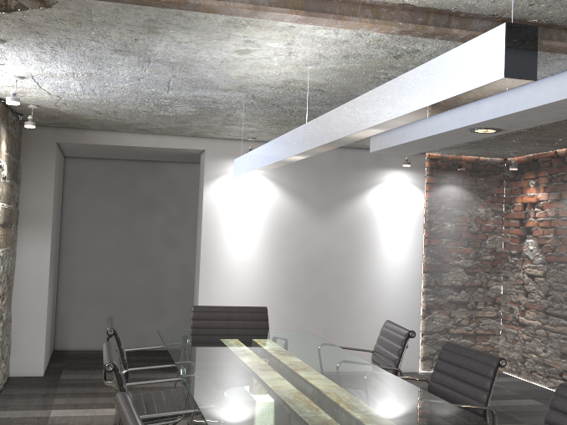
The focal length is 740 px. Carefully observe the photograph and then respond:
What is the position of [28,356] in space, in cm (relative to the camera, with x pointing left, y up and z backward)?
(216, -123, -639)

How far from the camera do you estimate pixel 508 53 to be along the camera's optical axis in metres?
1.46

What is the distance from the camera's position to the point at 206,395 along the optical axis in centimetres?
268

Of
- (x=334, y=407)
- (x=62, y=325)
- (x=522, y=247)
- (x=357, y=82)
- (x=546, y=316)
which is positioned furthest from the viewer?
(x=62, y=325)

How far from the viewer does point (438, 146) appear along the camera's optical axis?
18.5ft

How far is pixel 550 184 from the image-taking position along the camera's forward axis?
5.20 m

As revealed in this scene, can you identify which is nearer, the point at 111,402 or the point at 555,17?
the point at 555,17

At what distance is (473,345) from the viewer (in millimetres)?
6191

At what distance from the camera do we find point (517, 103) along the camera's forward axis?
401 centimetres

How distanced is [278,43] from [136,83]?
1374 mm

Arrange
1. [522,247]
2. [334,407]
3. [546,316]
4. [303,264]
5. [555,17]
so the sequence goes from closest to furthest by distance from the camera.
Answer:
1. [334,407]
2. [555,17]
3. [546,316]
4. [522,247]
5. [303,264]

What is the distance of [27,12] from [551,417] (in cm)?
249

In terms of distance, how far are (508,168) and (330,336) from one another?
2376mm

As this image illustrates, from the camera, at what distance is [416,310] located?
7.23 m

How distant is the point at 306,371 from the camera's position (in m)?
3.20

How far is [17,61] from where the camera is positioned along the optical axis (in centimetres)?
391

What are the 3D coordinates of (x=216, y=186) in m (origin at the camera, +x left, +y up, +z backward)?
(0.61, 0.24, -6.79)

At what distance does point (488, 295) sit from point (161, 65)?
3.44m

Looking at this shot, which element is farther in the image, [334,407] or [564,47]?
[564,47]

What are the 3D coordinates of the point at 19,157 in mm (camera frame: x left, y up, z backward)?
(2220, 466, -6292)

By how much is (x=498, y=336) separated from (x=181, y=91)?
3151 mm

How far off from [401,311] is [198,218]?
2156mm

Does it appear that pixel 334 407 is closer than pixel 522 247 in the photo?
Yes
